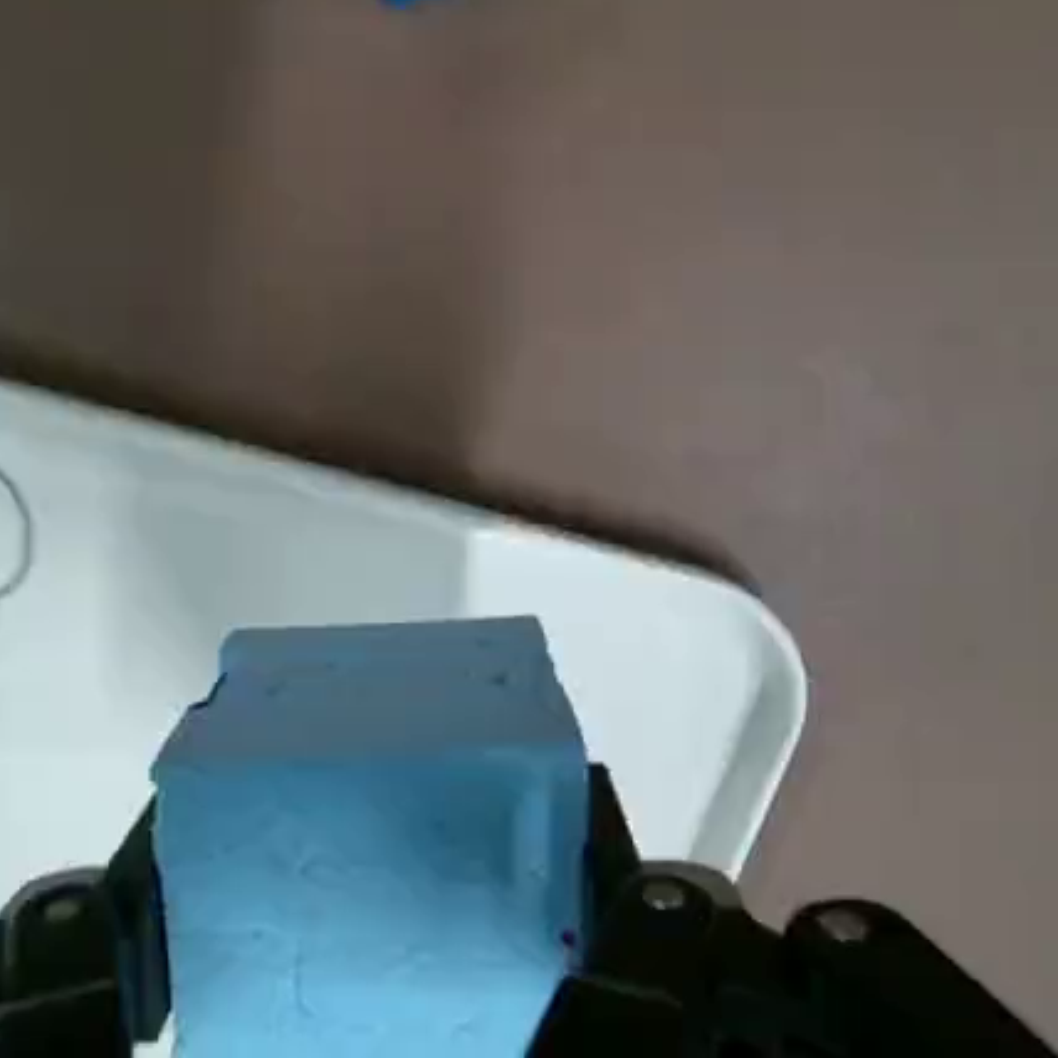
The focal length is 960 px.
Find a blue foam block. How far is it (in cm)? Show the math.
Position in the image: (372, 829)
Edge pixels: (157, 852), (584, 833)
Size in the image = sqrt((584 - 157)^2 + (852 - 833)^2) = 427 px
Actual size: about 5.3 cm
Distance = focal length * actual size / size in the image = 960 * 5.3 / 427 = 11.9 cm
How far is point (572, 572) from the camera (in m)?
0.22
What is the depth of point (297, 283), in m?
0.20
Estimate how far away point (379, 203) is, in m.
0.20
